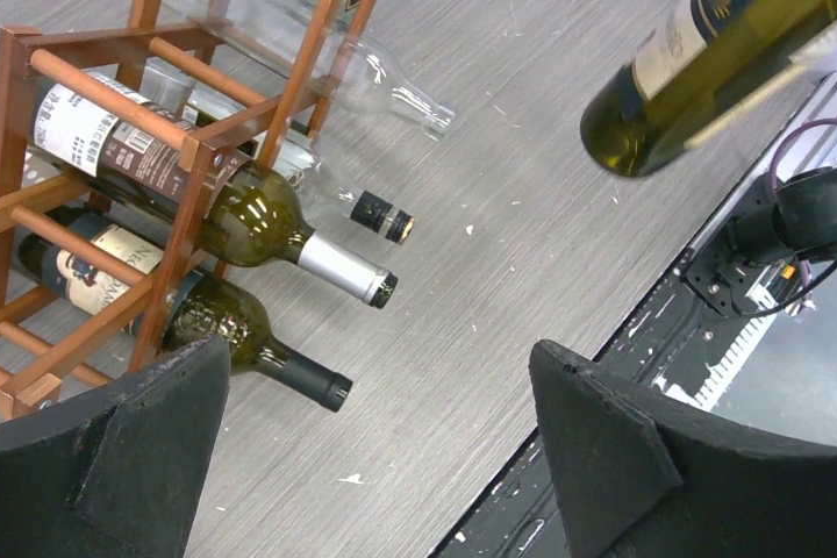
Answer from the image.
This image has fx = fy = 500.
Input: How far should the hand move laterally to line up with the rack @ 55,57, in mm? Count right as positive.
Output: -182
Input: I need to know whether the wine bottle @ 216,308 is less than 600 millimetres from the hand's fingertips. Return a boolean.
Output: True
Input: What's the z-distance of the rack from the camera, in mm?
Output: 278
